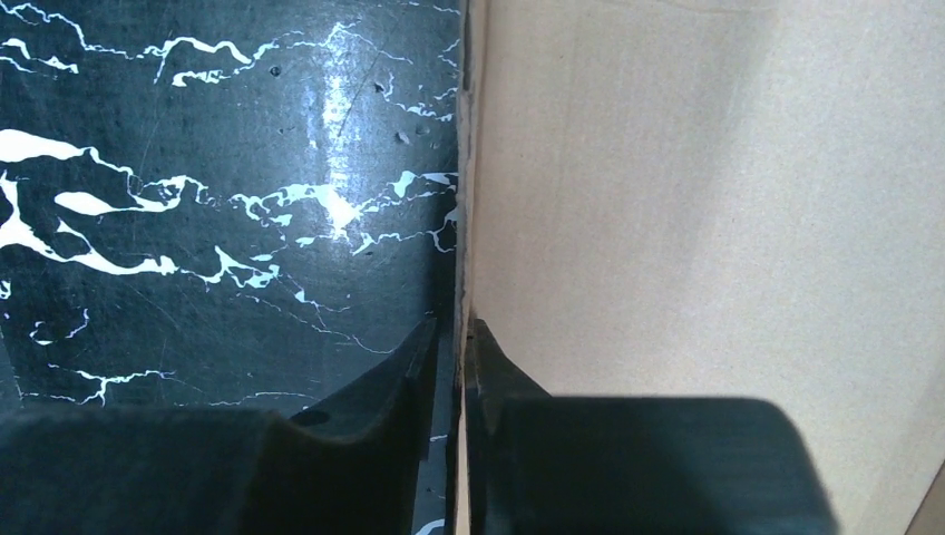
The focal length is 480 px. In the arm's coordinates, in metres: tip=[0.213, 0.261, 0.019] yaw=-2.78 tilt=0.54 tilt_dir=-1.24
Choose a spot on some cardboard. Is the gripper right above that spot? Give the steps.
Cardboard: pixel (707, 169)
Going straight down, the gripper lands at: (448, 323)
Offset right in the picture ≈ 0.073 m
Offset up in the picture ≈ 0.049 m
Picture right, in the arm's axes = (cos(yaw), sin(yaw)) = (cos(-2.78), sin(-2.78)) = (-0.935, -0.354)
Picture up, in the arm's axes = (-sin(yaw), cos(yaw)) = (0.354, -0.935)
Move = offset right × picture right + offset up × picture up = 0.073 × (-0.935, -0.354) + 0.049 × (0.354, -0.935) = (-0.051, -0.072) m
Target = tip + move = (0.213, 0.261) + (-0.051, -0.072) = (0.162, 0.189) m
Length of the move = √((-0.051)² + (-0.072)²) = 0.088 m
Lined up (within 0.02 m)? 0.088 ≥ 0.02, so no
